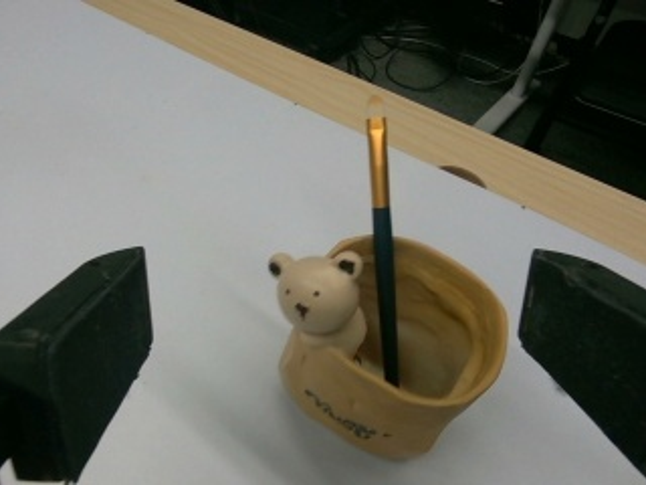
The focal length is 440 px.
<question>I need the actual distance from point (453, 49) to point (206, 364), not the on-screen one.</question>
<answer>180.0 cm.</answer>
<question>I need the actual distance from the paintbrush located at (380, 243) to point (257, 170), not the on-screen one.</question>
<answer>17.4 cm.</answer>
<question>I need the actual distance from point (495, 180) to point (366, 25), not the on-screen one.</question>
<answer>152.6 cm.</answer>
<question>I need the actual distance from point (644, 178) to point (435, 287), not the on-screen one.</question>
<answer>145.8 cm.</answer>
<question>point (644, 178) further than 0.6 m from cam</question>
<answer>Yes.</answer>
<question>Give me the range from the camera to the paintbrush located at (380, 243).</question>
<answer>16.9 cm.</answer>
